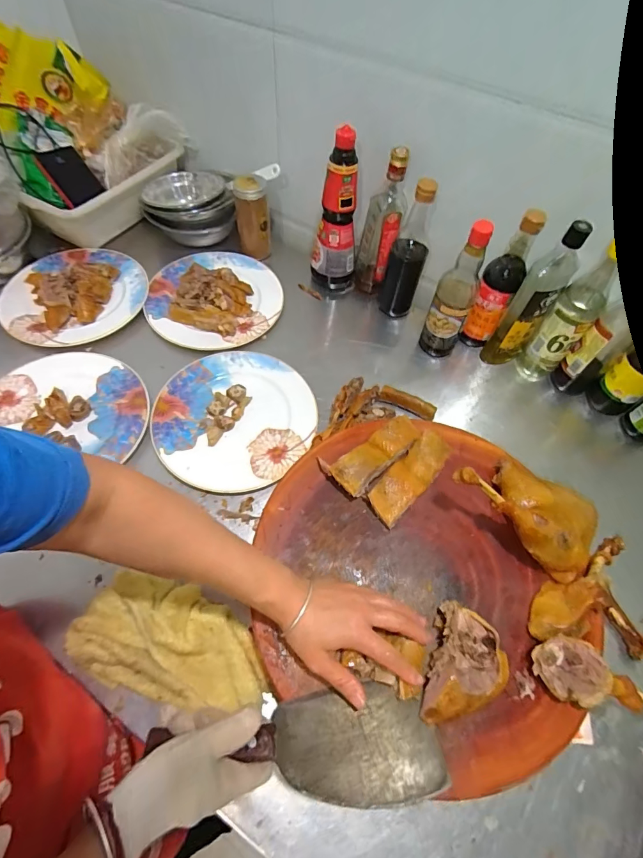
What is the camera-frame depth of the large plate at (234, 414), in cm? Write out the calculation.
Edges: (150, 423), (317, 423)
Real size parallel to the image plane ~ 27.0 cm
Size in pixels = 317 - 150 = 167 px
Focal length ~ 400 px
Distance = focal length * real size / size in pixels = 400 * 27.0 / 167 = 64.7 cm
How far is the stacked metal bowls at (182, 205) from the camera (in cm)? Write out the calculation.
Edges: (141, 208), (235, 208)
Real size parallel to the image plane ~ 19.6 cm
Size in pixels = 235 - 141 = 94 px
Distance = focal length * real size / size in pixels = 400 * 19.6 / 94 = 83.4 cm
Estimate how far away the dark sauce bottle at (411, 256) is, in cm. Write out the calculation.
Edges: (433, 179), (390, 318)
Real size parallel to the image plane ~ 25.5 cm
Size in pixels = sqrt((433 - 390)**2 + (318 - 179)**2) = 145 px
Distance = focal length * real size / size in pixels = 400 * 25.5 / 145 = 70.3 cm
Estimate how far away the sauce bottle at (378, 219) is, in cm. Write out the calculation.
Edges: (407, 148), (361, 291)
Real size parallel to the image plane ~ 26.6 cm
Size in pixels = sqrt((407 - 361)**2 + (291 - 148)**2) = 150 px
Distance = focal length * real size / size in pixels = 400 * 26.6 / 150 = 70.9 cm
